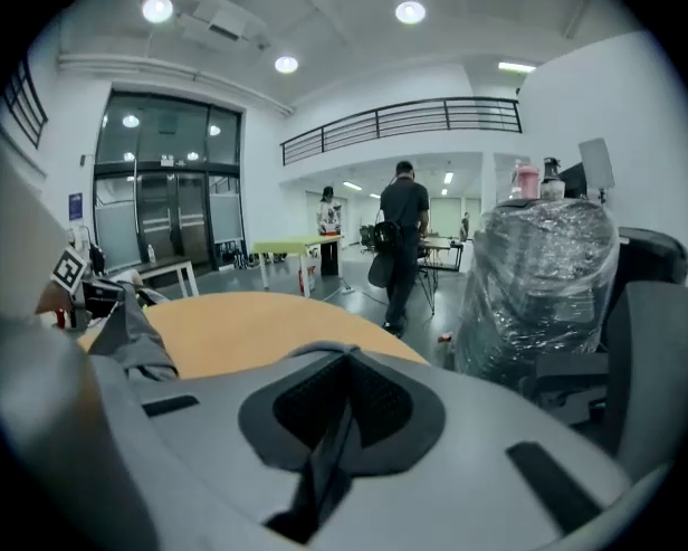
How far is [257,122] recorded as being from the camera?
11.207ft

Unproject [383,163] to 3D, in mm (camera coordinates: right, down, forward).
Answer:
(911, -2574, 3382)

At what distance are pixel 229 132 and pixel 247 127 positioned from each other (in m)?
0.538

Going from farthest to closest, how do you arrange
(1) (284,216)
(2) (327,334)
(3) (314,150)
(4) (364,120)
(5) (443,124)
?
(1) (284,216) → (3) (314,150) → (4) (364,120) → (5) (443,124) → (2) (327,334)

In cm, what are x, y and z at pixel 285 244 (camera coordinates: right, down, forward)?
(-76.8, -40.6, 211.6)

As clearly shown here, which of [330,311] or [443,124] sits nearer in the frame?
[330,311]

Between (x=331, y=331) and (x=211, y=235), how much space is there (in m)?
4.616

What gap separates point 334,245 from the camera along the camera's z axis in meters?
2.941

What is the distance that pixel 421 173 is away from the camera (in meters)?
3.909

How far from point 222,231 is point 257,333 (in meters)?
4.759

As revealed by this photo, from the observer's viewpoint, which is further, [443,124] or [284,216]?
[284,216]

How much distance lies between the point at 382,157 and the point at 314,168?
6.093ft

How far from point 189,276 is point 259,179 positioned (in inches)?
156.12

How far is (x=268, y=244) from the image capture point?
227.3cm

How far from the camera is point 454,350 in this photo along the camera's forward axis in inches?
39.50

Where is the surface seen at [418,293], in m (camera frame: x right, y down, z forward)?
(1.043, 0.257, 2.248)

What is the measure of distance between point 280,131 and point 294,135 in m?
0.583

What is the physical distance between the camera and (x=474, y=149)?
214.5 centimetres

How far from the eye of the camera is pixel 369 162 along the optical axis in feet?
11.064

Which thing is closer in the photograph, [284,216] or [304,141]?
[304,141]

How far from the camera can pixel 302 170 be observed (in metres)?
4.163

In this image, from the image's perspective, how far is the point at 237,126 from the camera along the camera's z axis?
330.6 cm

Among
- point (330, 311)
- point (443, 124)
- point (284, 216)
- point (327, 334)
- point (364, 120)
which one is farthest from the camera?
point (284, 216)
